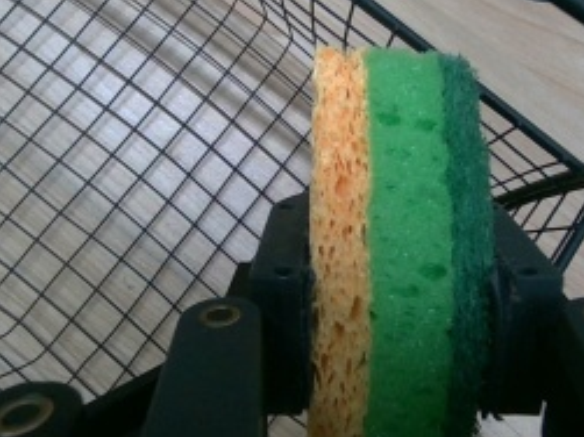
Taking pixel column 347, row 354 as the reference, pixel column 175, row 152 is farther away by 11.4 cm.
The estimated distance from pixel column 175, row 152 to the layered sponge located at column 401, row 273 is 13.4 cm.
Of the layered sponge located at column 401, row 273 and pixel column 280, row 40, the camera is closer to the layered sponge located at column 401, row 273.
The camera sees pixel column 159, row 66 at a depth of 19.4 cm.
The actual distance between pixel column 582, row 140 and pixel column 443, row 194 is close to 15.2 cm.
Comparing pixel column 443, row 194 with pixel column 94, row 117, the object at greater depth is pixel column 94, row 117.
